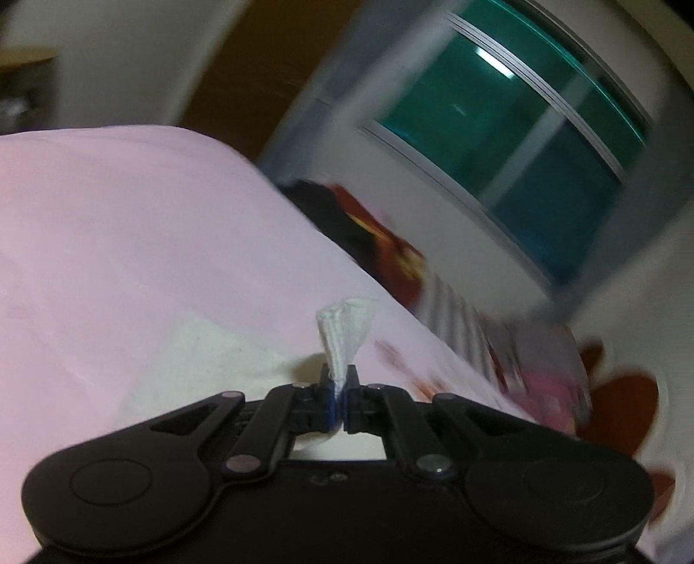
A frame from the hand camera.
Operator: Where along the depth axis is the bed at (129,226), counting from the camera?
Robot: approx. 24.6 cm
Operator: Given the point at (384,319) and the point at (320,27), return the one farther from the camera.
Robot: the point at (320,27)
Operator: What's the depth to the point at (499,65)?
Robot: approx. 128.6 cm
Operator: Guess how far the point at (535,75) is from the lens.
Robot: approx. 124.1 cm
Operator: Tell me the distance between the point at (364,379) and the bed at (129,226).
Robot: approx. 27.3 cm
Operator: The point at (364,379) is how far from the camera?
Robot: approx. 31.7 cm
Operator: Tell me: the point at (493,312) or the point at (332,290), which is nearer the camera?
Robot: the point at (332,290)
